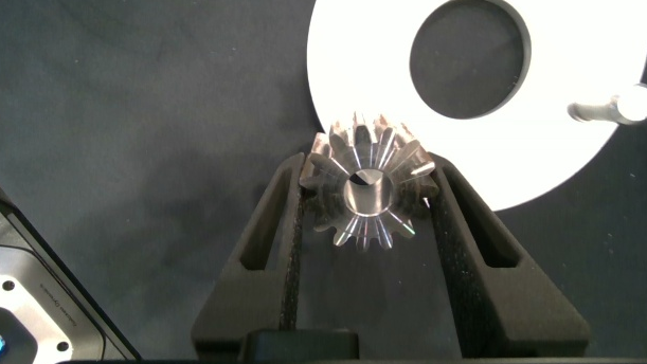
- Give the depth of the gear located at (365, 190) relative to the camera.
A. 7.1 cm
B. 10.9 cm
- B.
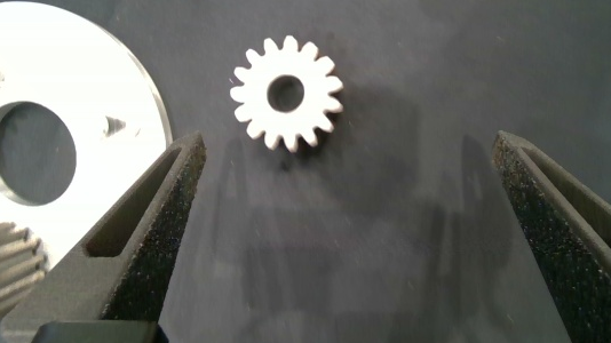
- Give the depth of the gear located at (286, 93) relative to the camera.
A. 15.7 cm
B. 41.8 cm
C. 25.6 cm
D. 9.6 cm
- A.
